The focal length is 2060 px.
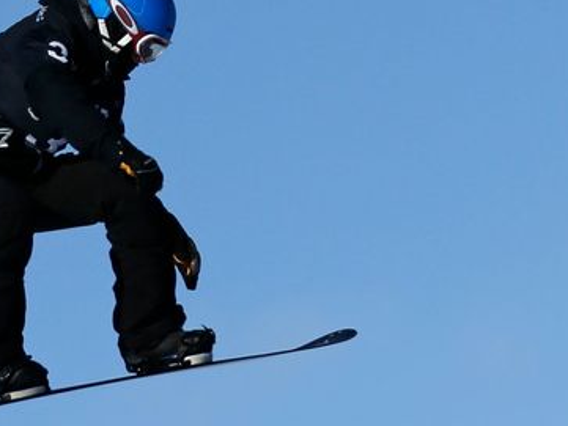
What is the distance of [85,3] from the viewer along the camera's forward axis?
50.2 ft

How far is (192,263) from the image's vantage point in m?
16.2

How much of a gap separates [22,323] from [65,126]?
1850mm

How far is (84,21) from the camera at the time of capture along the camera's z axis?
602 inches

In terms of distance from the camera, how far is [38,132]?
1533cm

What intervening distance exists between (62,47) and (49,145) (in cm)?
81

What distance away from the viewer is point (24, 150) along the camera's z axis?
16.0 m

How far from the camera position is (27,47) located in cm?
1533

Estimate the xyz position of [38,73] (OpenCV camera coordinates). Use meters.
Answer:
(-1.78, -1.02, 15.03)

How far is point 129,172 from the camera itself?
14769mm

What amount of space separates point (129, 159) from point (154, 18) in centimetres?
110

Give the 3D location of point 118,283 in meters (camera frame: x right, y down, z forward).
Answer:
(-1.29, 0.55, 16.09)

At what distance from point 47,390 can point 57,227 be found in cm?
129

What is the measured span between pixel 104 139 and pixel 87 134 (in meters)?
0.13

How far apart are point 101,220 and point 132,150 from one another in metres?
1.30

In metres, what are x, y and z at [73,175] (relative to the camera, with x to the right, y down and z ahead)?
(-1.62, -0.29, 15.90)

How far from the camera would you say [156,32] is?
49.6ft

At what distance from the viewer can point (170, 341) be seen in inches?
630
